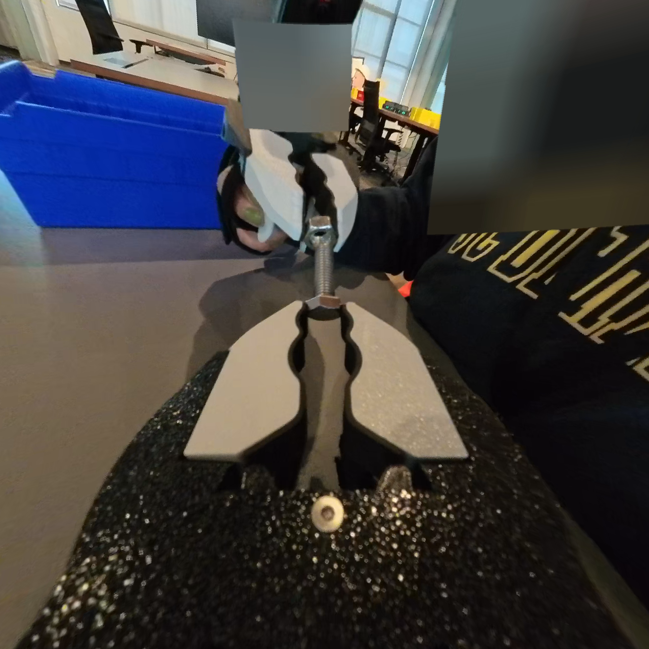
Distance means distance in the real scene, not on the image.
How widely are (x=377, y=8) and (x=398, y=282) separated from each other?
6985mm

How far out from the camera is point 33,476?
13.0 centimetres

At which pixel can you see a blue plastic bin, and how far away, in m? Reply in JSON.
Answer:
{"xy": [105, 165], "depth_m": 0.251}

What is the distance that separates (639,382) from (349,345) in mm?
151

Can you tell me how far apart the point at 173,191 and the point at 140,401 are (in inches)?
9.03

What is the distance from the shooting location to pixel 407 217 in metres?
0.336

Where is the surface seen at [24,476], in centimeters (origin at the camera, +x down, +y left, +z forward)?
(7.2, 14.3, 13.0)

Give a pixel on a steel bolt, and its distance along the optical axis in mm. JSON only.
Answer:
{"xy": [323, 273], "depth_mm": 128}

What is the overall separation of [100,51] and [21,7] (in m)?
2.307

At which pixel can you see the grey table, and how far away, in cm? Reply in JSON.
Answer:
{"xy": [88, 333], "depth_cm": 19.3}

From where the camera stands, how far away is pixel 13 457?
13.3 centimetres

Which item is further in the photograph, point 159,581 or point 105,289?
point 105,289

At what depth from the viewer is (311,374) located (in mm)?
213

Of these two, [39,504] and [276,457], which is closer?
[276,457]

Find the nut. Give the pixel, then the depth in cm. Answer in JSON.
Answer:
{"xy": [318, 232], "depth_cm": 13.7}

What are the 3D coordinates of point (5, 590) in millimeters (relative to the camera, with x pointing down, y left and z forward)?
(101, 121, 104)

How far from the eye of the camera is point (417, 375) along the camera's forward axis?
3.35 inches

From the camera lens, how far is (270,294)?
10.80 inches

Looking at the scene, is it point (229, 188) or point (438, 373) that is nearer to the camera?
point (438, 373)

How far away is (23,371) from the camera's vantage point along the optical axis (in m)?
0.165

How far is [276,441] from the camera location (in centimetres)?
6.7
